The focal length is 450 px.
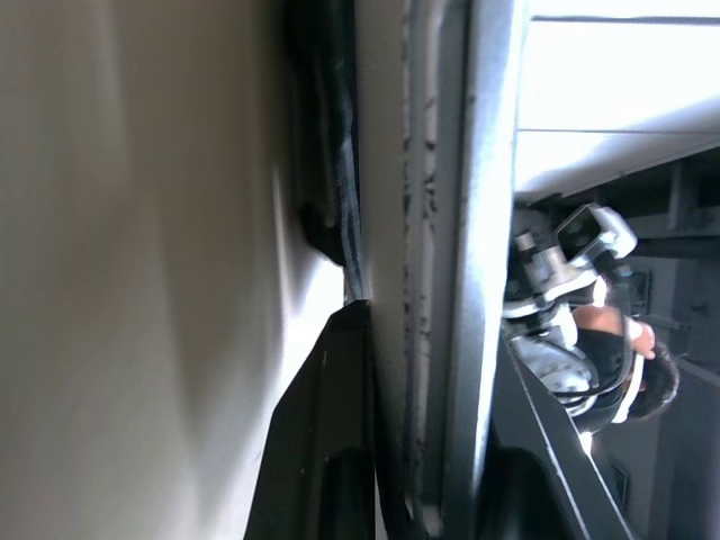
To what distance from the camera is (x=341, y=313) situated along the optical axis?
81 mm

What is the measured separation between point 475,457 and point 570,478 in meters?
0.013

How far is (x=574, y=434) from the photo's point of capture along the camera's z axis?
0.063 metres

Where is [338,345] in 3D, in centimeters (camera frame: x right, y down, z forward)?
(-0.3, 1.3, 7.3)

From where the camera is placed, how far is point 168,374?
0.252 feet

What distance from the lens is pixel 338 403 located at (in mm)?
64

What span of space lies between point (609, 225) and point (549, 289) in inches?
2.44

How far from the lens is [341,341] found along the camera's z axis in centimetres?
7.3

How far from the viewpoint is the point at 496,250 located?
5.6cm

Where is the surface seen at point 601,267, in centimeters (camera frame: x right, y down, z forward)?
(17.8, 0.1, 32.3)

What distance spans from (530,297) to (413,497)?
0.310 m

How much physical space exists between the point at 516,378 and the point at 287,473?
3.8cm

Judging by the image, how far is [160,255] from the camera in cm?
7.4

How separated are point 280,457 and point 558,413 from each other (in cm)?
4.1

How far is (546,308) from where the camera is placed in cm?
35.0

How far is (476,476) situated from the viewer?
5.8cm

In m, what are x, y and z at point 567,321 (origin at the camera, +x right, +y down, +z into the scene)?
(0.173, 0.046, 0.364)
